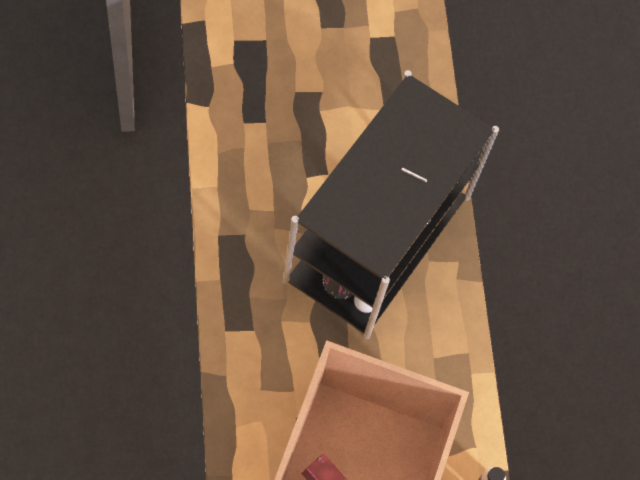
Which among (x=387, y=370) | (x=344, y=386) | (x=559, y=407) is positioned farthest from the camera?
(x=559, y=407)

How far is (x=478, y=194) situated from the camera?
3571mm

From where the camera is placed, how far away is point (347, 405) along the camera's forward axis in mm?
2609

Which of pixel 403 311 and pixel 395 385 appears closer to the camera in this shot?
pixel 395 385

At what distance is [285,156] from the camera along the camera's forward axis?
2798mm

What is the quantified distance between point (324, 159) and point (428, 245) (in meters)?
0.273

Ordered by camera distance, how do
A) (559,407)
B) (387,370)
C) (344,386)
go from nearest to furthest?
(387,370), (344,386), (559,407)

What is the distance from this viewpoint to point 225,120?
2.819 m

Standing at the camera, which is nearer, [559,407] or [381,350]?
[381,350]

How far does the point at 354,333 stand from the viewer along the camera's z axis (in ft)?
8.751

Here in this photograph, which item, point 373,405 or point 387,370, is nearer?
point 387,370

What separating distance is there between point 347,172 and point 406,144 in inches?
4.75

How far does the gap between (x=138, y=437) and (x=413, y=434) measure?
89.9cm

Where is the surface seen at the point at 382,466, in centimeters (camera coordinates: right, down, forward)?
(11.4, 41.4, 257.0)

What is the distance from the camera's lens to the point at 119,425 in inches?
128.81

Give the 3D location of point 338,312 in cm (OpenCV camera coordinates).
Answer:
(3.5, 13.8, 267.1)

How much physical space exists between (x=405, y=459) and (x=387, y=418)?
0.272 ft

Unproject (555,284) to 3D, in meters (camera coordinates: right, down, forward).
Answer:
(0.585, 0.111, 3.493)

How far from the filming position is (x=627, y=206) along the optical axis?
3.591 m

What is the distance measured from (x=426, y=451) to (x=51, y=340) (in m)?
1.131

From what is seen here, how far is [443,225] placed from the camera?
2.758 meters

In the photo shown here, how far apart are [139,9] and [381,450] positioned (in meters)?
1.608

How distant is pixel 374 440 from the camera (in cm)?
258.7
